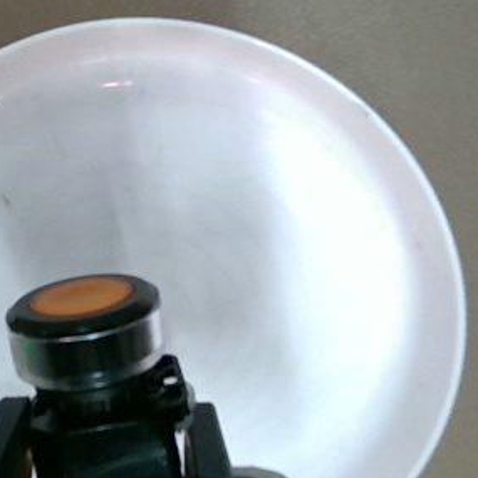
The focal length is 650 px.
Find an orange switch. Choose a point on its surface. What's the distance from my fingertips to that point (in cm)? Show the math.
Where the fingertips would meet: at (112, 440), depth ≈ 16.4 cm
Orange switch: at (88, 354), depth ≈ 13.4 cm
Ahead = object depth − fingertip depth = 13.4 − 16.4 = -3.0 cm
Right of the fingertips ≈ -0.3 cm
Down from the fingertips ≈ -2.8 cm
Distance = √(ahead² + right² + down²) = √((-3.0)² + (-0.3)² + (-2.8)²) = 4.1 cm
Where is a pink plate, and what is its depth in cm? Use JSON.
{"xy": [285, 220], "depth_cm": 19.3}
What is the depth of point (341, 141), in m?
0.181
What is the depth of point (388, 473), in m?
0.198
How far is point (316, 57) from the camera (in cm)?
18.7
